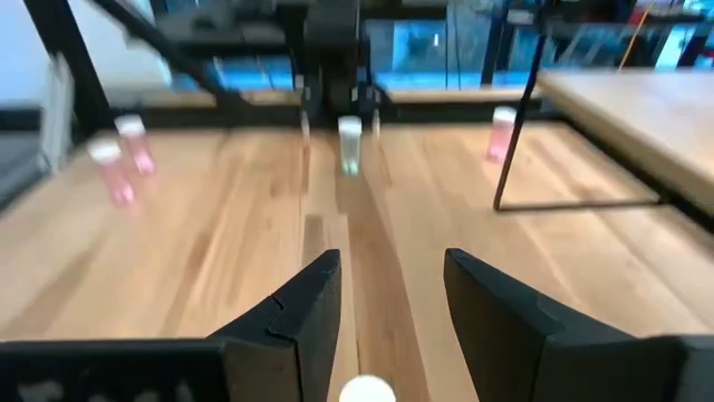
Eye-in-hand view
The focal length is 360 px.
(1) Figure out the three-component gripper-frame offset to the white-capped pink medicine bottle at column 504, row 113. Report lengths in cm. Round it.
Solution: right by 17, up by 0, forward by 38
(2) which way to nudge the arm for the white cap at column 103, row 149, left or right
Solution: left
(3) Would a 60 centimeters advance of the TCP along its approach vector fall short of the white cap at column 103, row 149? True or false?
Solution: False.
